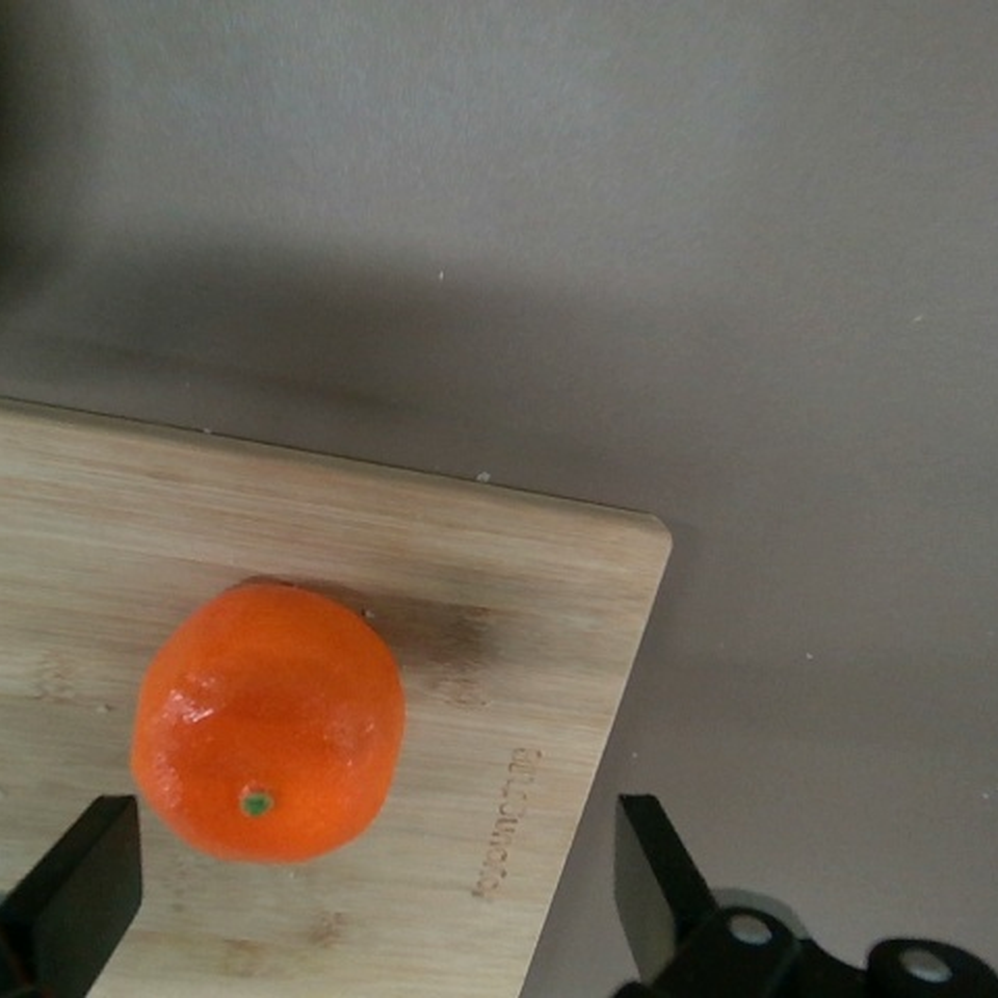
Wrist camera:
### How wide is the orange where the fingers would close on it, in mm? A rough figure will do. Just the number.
67

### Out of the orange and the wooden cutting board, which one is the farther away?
wooden cutting board

